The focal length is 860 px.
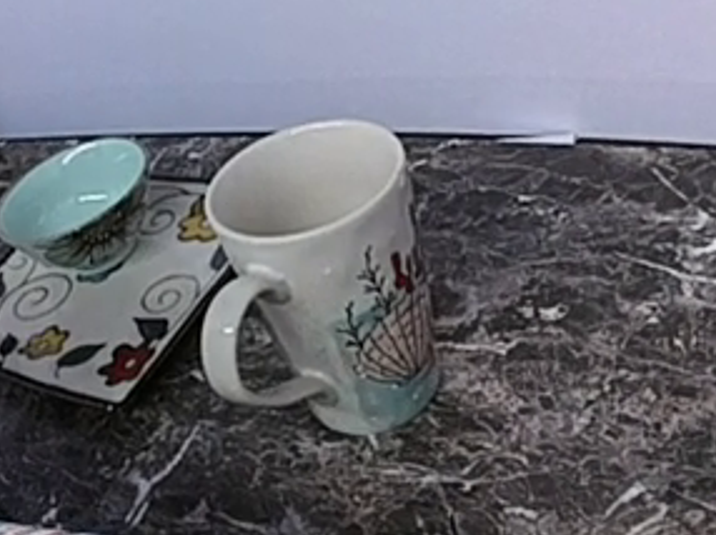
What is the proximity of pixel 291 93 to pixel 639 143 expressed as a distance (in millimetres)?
287

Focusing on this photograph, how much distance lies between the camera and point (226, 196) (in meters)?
0.393

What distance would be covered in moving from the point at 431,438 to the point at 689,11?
1.088 ft

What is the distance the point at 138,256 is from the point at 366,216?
0.295m

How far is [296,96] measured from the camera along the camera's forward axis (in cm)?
70.9

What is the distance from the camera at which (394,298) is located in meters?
0.383

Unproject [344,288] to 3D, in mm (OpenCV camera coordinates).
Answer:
(-6, 9, 365)

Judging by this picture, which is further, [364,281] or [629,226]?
[629,226]

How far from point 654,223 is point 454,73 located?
0.205 meters

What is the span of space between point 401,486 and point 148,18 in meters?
0.489

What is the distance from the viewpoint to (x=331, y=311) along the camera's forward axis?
0.373 meters

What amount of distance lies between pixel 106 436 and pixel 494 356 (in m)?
0.227

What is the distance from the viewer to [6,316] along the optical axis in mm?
581

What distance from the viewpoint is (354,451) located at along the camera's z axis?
0.432 metres

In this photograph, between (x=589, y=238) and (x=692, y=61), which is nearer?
(x=589, y=238)

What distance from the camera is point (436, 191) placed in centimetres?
59.0

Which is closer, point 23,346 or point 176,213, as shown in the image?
point 23,346

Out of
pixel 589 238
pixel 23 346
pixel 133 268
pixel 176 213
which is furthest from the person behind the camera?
pixel 176 213

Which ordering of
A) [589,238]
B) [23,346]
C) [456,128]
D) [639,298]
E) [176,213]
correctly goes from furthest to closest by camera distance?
[456,128] → [176,213] → [23,346] → [589,238] → [639,298]

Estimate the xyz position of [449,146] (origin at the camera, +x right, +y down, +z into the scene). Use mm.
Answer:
(68, -90, 629)

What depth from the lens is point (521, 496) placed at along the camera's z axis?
1.265 ft

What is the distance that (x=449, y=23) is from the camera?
0.608 metres

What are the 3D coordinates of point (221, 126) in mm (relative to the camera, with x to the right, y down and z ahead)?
(-122, -128, 763)
